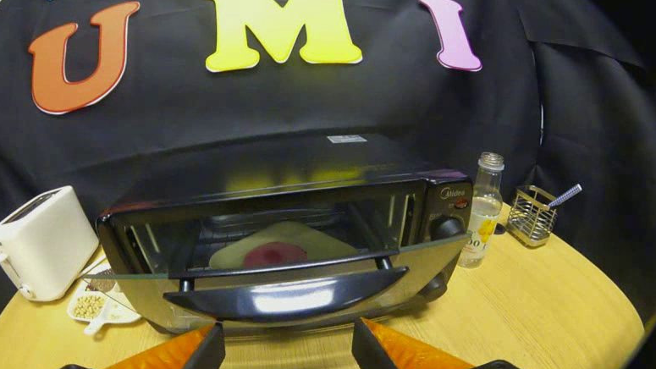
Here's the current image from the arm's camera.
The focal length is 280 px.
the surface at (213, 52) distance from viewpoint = 45.2 cm
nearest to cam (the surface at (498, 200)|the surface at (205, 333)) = the surface at (205, 333)
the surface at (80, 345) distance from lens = 17.0 cm
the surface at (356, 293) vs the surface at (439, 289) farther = the surface at (439, 289)
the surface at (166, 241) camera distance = 23.8 cm
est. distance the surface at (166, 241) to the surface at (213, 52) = 43.7 cm
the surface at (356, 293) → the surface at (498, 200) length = 30.4 cm
